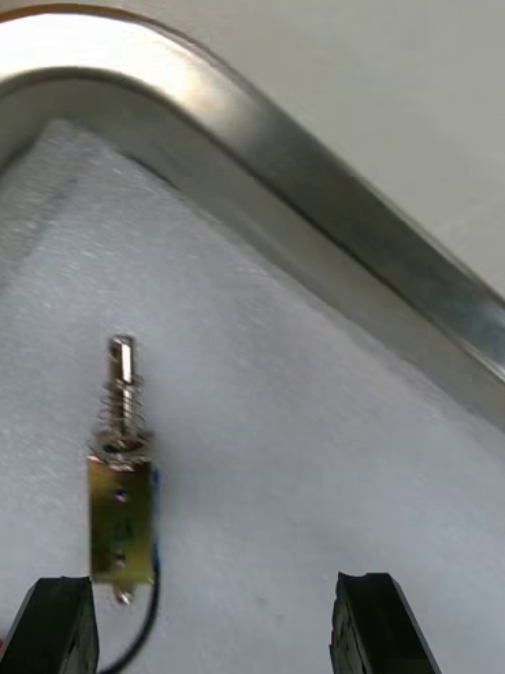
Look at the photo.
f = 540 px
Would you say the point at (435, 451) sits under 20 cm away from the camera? Yes.
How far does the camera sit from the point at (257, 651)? 14.1 cm.
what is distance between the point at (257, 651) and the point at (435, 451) 7.0 cm.
